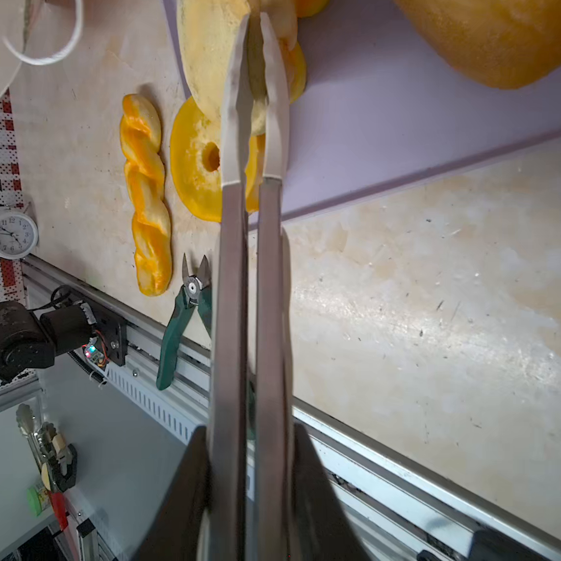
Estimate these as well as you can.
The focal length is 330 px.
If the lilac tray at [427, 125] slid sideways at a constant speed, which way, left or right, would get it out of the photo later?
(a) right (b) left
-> b
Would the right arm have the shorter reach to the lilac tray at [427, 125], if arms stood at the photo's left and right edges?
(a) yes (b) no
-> a
